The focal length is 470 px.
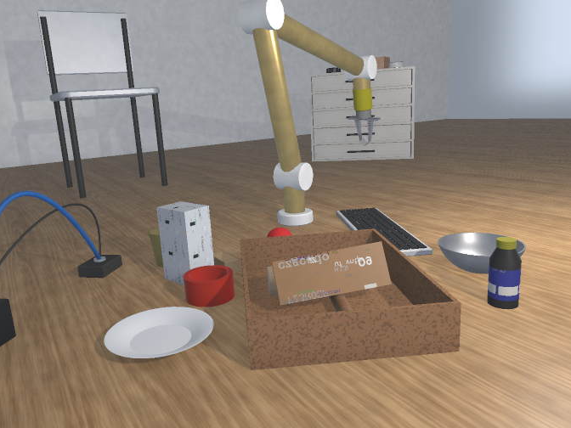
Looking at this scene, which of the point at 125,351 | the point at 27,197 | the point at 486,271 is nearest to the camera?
the point at 125,351

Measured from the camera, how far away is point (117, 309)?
2.879 feet

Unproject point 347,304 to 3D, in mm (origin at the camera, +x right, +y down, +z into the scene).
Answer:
(103, 151, 796)

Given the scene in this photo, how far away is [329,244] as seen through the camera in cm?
104.9

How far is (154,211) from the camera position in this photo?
170.4cm

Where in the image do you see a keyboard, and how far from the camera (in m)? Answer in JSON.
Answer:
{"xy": [385, 228], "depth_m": 1.274}

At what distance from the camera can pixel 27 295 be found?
96.6 centimetres

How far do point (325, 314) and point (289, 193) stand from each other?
0.770 metres

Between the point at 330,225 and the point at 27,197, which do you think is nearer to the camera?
the point at 330,225

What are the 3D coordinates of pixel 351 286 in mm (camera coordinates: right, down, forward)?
(112, 123, 809)

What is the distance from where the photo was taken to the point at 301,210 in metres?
1.413

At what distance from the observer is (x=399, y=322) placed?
2.200 feet

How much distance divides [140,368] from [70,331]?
0.665ft

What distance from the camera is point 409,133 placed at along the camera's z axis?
2634mm

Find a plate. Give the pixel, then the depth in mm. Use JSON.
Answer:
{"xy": [158, 332], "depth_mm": 773}

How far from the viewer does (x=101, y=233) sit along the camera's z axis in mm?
1433

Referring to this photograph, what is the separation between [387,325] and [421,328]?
0.162 feet

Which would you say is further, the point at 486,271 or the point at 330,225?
the point at 330,225

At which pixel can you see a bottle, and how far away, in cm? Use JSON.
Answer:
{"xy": [504, 274], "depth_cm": 80.5}

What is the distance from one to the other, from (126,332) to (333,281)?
1.169 ft
